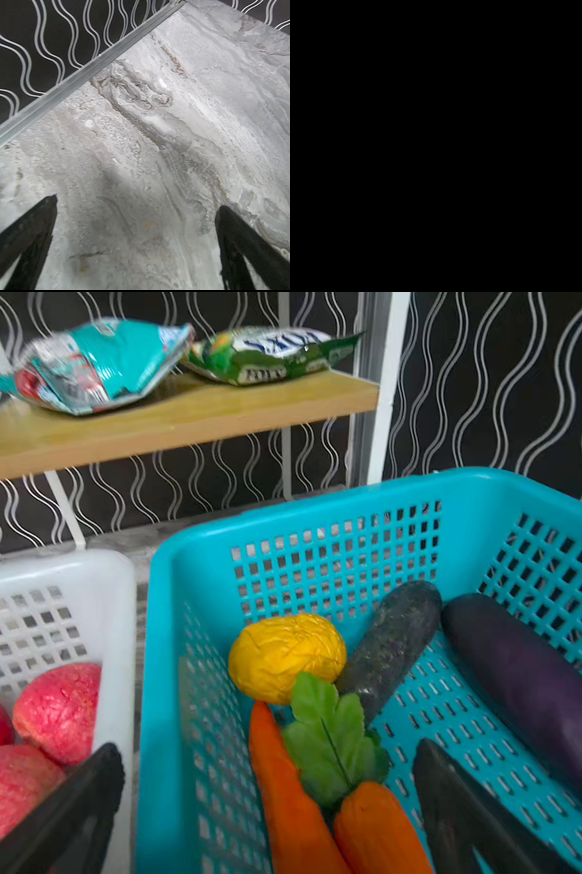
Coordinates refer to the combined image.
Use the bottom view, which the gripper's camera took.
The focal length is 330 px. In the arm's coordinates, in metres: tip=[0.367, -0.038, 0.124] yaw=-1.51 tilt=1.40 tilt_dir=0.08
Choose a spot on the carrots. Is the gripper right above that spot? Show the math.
Carrots: at (287, 795)
Going straight down, the gripper lands at: (281, 855)
Offset right in the image ~ 0.004 m
Offset up in the image ~ 0.023 m
Image right, in the arm's axes = (cos(yaw), sin(yaw)) = (cos(-1.51), sin(-1.51)) = (0.061, -0.998)
Image up, in the arm's axes = (-sin(yaw), cos(yaw)) = (0.998, 0.061)
Move = offset right * image right + offset up * image up = 0.004 * (0.061, -0.998) + 0.023 * (0.998, 0.061) = (0.023, -0.003) m
New position = tip + move = (0.367, -0.038) + (0.023, -0.003) = (0.390, -0.041) m
Distance to move = sqrt(0.023**2 + (-0.003)**2) = 0.023 m
Lined up (within 0.02 m)? 0.023 >= 0.02, so no
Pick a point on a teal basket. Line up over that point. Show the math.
Teal basket: at (466, 528)
Going straight down, the gripper lands at: (281, 855)
Offset right in the image ~ 0.156 m
Offset up in the image ~ 0.180 m
Image right, in the arm's axes = (cos(yaw), sin(yaw)) = (cos(-1.51), sin(-1.51)) = (0.061, -0.998)
Image up, in the arm's axes = (-sin(yaw), cos(yaw)) = (0.998, 0.061)
Move = offset right * image right + offset up * image up = 0.156 * (0.061, -0.998) + 0.180 * (0.998, 0.061) = (0.189, -0.145) m
New position = tip + move = (0.367, -0.038) + (0.189, -0.145) = (0.556, -0.183) m
Distance to move = sqrt(0.189**2 + (-0.145)**2) = 0.238 m
Lined up before moving (within 0.02 m)? 0.238 >= 0.02, so no
